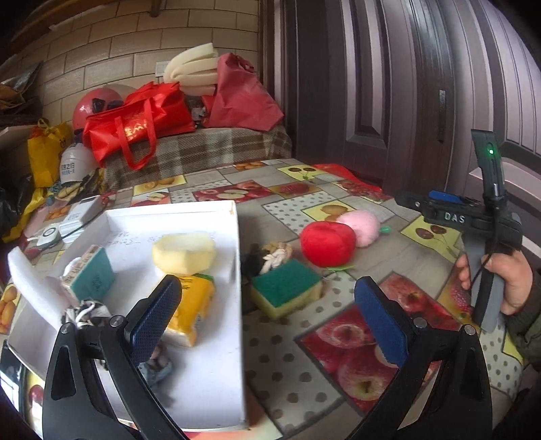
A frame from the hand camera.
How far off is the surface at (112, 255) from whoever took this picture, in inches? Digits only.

9.5

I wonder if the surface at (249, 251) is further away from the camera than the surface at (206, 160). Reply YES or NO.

NO

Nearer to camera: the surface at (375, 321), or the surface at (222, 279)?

surface at (375, 321)

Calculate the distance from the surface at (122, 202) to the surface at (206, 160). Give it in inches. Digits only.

13.9

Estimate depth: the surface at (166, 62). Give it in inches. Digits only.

27.3

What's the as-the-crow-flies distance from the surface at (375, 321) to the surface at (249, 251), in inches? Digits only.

8.1

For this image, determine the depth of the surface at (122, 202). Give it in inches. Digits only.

16.7

